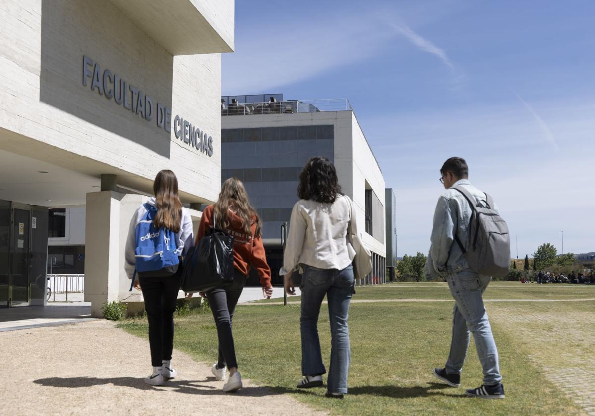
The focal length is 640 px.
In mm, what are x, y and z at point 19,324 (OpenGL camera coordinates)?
(-5349, -2248, -12289)

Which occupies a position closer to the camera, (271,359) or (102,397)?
(102,397)

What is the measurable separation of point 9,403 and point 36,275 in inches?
586

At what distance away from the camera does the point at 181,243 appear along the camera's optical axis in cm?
587

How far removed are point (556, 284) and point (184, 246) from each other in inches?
2546

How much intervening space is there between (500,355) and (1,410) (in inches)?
233

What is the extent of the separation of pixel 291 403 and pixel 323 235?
1.39 metres

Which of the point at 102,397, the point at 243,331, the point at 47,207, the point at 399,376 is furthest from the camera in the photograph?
the point at 47,207

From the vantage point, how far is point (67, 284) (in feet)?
82.6

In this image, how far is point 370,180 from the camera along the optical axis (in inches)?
2800

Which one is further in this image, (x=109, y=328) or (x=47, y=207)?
(x=47, y=207)

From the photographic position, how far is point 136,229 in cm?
578

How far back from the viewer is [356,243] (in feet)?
18.3

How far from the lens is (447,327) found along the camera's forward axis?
1216 centimetres

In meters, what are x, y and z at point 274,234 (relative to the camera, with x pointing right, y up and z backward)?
(-1.92, -2.17, -53.16)

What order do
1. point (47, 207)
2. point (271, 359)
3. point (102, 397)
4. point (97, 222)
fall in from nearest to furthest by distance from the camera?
1. point (102, 397)
2. point (271, 359)
3. point (97, 222)
4. point (47, 207)

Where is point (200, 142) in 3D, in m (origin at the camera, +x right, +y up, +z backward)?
(-2.79, 1.87, -18.34)

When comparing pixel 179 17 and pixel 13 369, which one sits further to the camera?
pixel 179 17

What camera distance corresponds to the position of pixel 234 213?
5.70 meters

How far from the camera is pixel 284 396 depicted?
545 cm

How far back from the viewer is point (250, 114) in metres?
54.3

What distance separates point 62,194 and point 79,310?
11.1ft

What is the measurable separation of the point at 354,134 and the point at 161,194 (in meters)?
49.4
